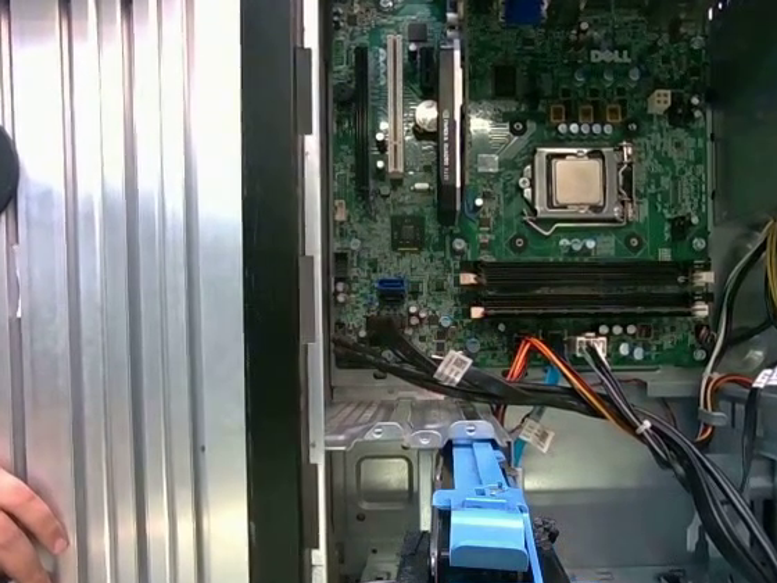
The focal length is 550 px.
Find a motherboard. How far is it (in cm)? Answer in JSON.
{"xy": [519, 158], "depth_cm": 35.1}
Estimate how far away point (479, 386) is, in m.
0.290
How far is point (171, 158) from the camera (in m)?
0.362
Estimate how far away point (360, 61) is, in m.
0.345
